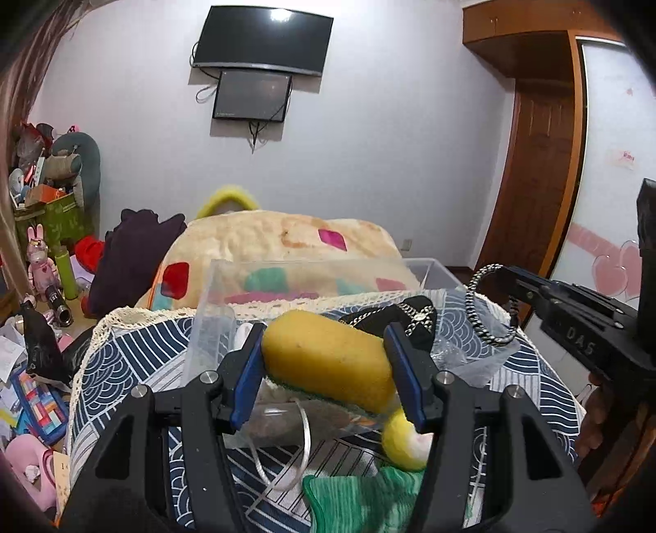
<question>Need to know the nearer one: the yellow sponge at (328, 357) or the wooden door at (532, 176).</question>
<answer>yellow sponge</answer>
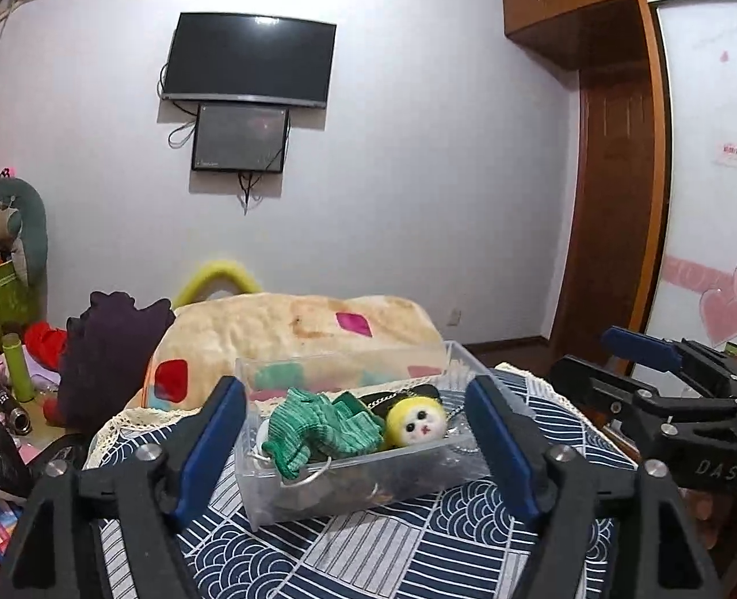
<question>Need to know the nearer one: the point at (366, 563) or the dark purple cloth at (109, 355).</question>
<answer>point at (366, 563)</answer>
